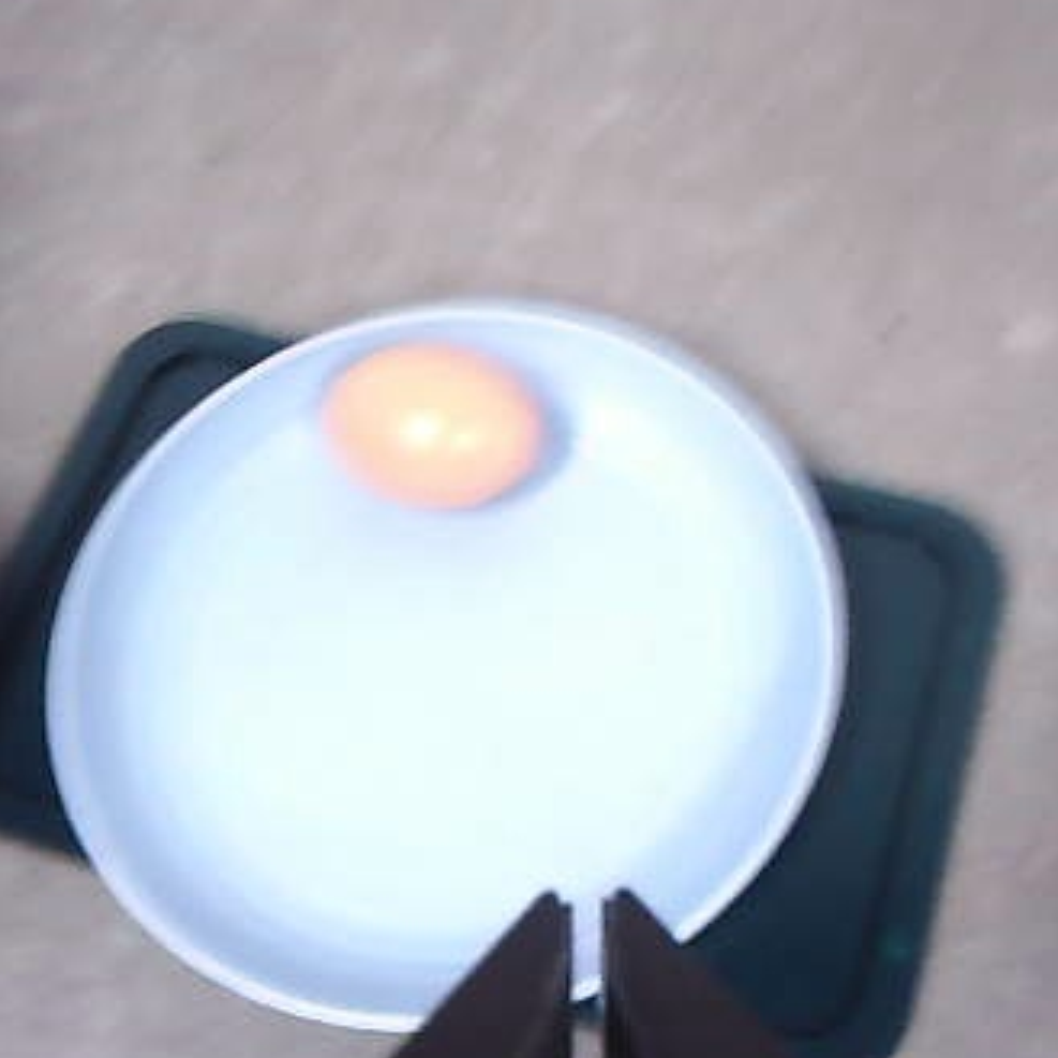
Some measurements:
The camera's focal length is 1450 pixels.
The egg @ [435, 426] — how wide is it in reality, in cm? Around 5.9 cm across.
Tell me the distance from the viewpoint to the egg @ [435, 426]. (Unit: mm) Its depth is about 380 mm.
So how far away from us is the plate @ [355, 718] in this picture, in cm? The depth is 38.5 cm.
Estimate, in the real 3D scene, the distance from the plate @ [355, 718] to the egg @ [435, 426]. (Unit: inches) Around 3.2 in.
